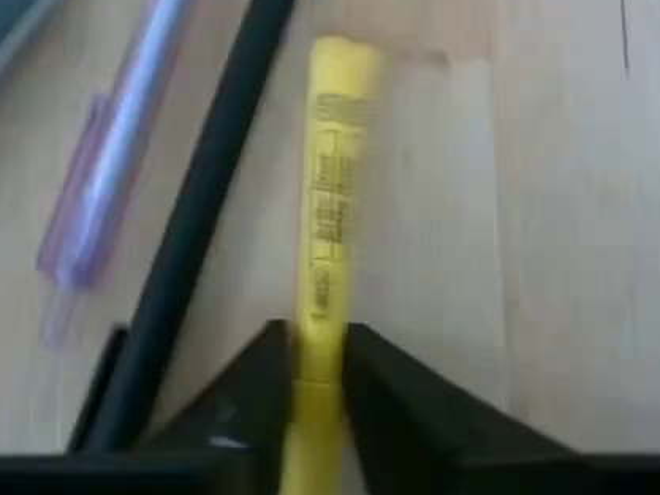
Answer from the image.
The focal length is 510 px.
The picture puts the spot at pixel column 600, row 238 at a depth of 4.1 inches.
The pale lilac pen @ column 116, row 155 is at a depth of 3.6 inches.
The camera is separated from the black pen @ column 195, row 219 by 3.7 inches.
